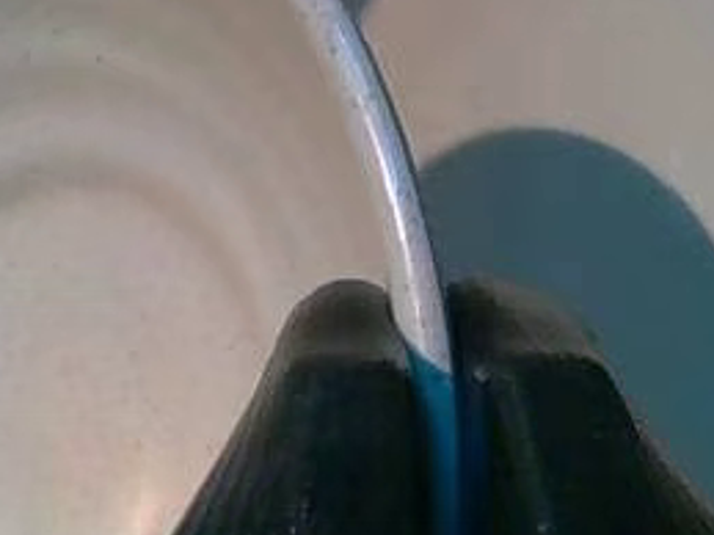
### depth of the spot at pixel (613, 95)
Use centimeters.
Roughly 20.9 cm from the viewpoint.

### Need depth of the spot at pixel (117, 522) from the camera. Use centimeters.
The depth is 14.9 cm.

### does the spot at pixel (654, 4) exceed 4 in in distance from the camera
yes

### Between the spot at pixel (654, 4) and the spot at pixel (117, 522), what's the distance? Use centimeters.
About 13.0 cm, straight-line.

